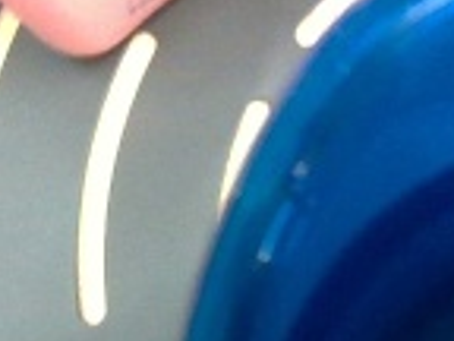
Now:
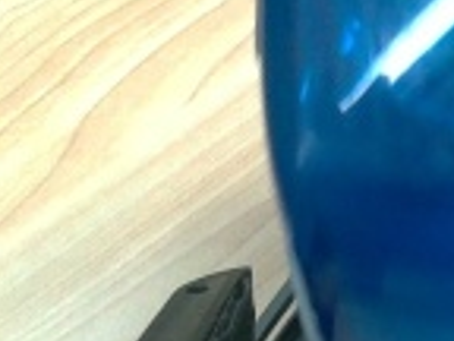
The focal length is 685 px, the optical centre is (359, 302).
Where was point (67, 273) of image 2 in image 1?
out of view
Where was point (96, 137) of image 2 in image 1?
out of view
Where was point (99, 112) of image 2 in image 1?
out of view
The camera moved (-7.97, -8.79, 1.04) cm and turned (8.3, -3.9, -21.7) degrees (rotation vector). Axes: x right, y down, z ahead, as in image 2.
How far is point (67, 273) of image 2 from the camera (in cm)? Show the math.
Same point in image 1: out of view, so can't triangulate
Depth ~ 21.3 cm
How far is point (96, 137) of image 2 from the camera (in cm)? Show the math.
Same point in image 1: out of view, so can't triangulate
Depth ~ 22.3 cm
